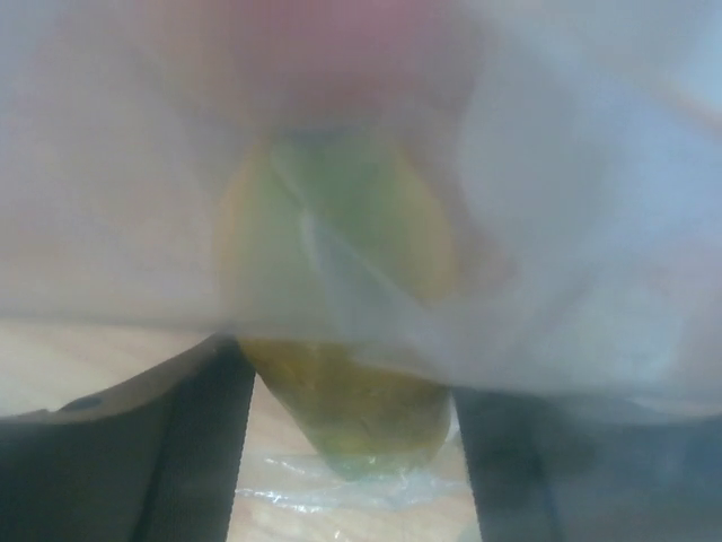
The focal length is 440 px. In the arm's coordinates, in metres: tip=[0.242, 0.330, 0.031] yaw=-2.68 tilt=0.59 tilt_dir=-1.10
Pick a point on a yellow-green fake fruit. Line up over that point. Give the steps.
Yellow-green fake fruit: pixel (372, 420)
Where the gripper would land: (353, 313)
Gap right in the picture ≈ 0.005 m
Gap up in the picture ≈ -0.016 m
Picture right, in the arm's axes = (cos(yaw), sin(yaw)) = (cos(-2.68), sin(-2.68)) = (-0.895, -0.445)
Picture up, in the arm's axes = (-sin(yaw), cos(yaw)) = (0.445, -0.895)
Move = gap right * picture right + gap up * picture up = 0.005 * (-0.895, -0.445) + (-0.016) * (0.445, -0.895) = (-0.012, 0.012) m
Goal = tip + move = (0.242, 0.330) + (-0.012, 0.012) = (0.230, 0.342) m
Distance to move = sqrt((-0.012)^2 + 0.012^2) = 0.017 m
Lined up already (within 0.02 m)? 0.017 < 0.02, so yes
